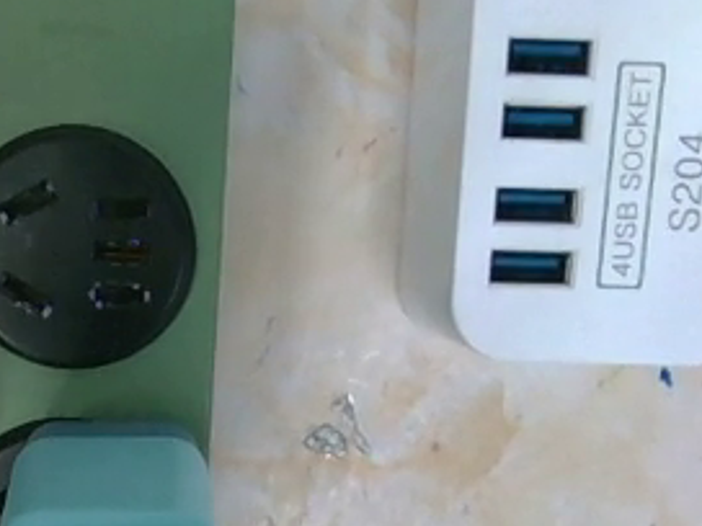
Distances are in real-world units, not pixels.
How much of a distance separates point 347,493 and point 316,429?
0.01m

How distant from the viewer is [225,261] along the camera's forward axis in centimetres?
20.0

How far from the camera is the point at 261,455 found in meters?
0.20

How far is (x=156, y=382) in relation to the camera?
17.1 cm

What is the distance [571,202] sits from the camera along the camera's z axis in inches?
7.11

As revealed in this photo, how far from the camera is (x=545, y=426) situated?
8.46 inches

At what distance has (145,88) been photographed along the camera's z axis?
16.7 cm

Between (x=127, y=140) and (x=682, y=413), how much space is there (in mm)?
118

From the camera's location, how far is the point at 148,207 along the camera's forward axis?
166 millimetres

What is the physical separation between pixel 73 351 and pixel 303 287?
0.167 feet

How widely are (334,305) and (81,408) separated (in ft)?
0.18

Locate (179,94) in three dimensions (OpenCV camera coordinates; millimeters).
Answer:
(-26, -25, 168)

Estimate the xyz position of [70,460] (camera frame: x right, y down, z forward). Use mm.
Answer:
(-37, 26, 141)

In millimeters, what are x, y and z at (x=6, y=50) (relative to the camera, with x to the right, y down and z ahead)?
(-51, -31, 162)

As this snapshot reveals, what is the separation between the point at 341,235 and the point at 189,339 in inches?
1.70

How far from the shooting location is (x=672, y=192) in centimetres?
18.2

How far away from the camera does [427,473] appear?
0.694 feet
